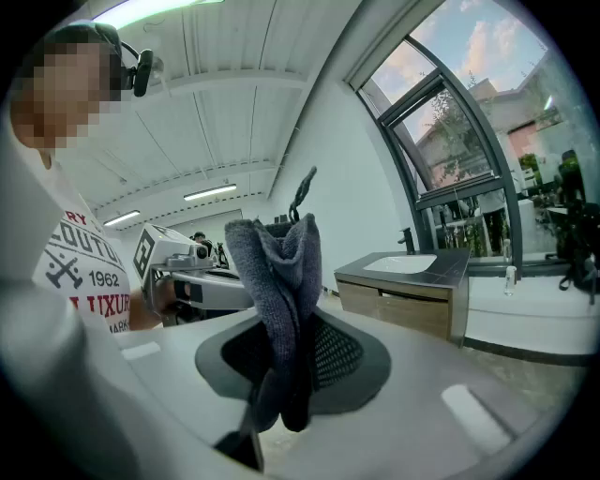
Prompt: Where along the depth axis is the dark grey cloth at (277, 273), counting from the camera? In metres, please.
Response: Approximately 0.08 m

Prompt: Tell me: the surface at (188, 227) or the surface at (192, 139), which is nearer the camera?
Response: The surface at (192, 139)

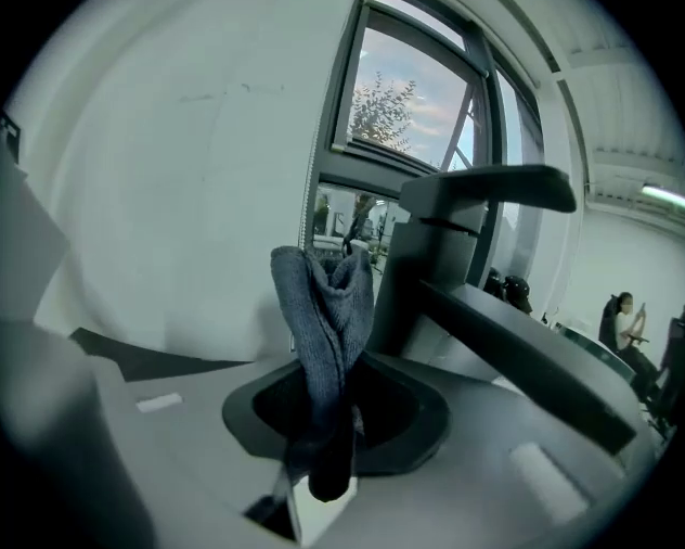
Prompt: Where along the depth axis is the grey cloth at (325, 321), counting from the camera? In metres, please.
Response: Approximately 0.08 m

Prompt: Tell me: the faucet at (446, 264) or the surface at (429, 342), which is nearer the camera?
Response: The faucet at (446, 264)

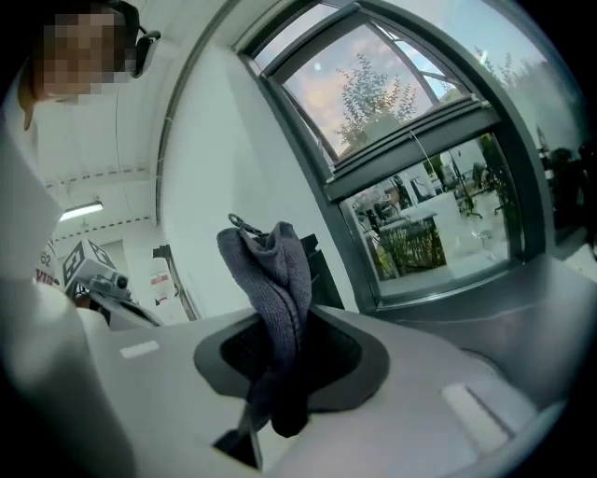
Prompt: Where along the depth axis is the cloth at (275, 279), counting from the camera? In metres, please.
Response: Approximately 0.08 m

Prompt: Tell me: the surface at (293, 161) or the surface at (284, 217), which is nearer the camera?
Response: The surface at (284, 217)

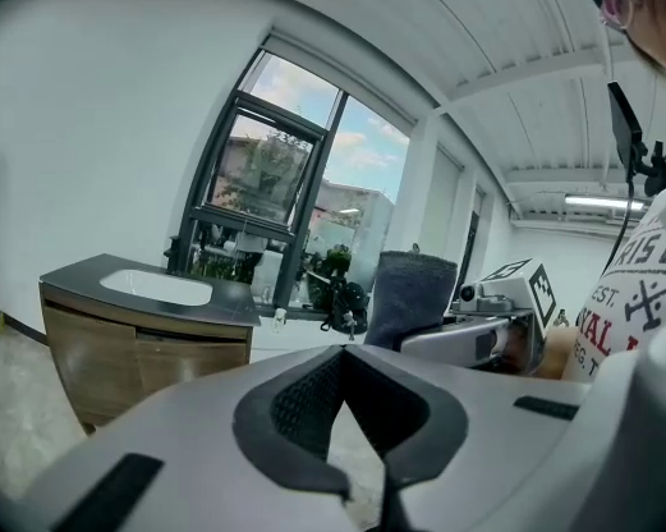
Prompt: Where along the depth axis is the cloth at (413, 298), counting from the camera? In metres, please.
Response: Approximately 0.13 m

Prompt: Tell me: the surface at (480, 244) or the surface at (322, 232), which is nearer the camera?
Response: The surface at (322, 232)

